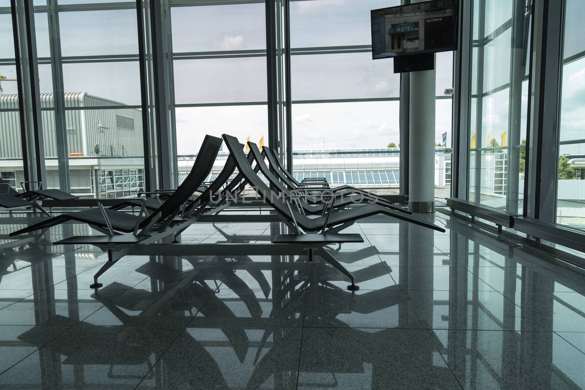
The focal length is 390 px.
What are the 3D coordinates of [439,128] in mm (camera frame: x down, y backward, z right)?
(-1096, -6395, 2436)

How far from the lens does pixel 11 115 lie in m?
7.04

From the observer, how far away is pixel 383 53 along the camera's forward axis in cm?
573

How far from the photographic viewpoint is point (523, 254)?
10.7 feet

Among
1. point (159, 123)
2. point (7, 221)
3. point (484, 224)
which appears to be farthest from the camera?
point (159, 123)

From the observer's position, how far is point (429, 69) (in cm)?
564

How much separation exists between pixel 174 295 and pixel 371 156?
5.27 metres

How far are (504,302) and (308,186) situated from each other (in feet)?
9.57

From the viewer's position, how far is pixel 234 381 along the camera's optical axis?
4.52 ft

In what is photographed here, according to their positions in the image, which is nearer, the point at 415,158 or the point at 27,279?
the point at 27,279

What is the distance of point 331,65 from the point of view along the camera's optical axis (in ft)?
22.4

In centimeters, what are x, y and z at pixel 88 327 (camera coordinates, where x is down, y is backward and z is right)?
(64, -187, -99)

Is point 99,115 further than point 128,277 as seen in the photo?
Yes

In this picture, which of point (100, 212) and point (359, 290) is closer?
point (359, 290)

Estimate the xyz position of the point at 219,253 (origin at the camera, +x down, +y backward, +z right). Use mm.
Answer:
(366, -2432, -462)

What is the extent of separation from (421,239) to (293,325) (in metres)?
2.47

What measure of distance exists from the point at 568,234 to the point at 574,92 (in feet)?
4.26

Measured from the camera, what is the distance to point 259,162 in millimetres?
3625

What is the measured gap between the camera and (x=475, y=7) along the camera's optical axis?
535 cm

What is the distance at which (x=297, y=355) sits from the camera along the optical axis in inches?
61.3

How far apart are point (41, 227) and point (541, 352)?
286 cm

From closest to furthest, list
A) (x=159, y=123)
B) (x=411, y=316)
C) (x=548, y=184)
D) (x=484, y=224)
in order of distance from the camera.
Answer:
(x=411, y=316)
(x=548, y=184)
(x=484, y=224)
(x=159, y=123)

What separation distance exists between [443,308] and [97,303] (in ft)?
6.28
